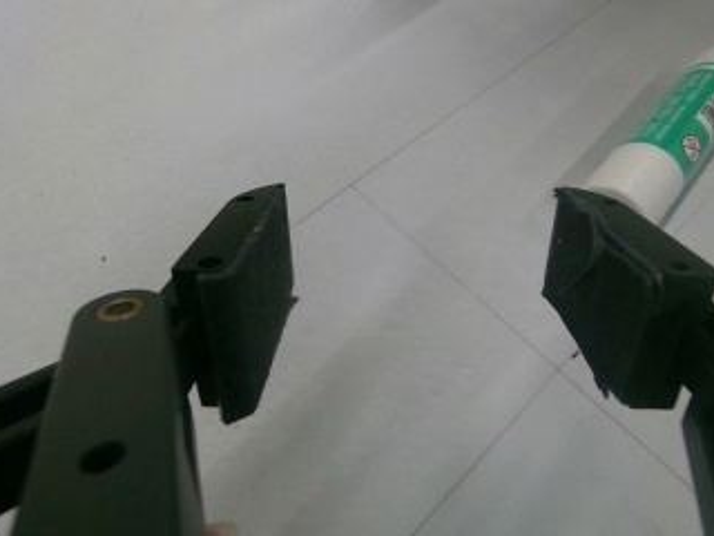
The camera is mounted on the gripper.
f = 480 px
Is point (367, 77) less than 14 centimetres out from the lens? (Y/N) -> N.
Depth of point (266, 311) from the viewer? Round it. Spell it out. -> Ten centimetres.
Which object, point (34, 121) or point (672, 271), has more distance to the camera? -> Point (34, 121).
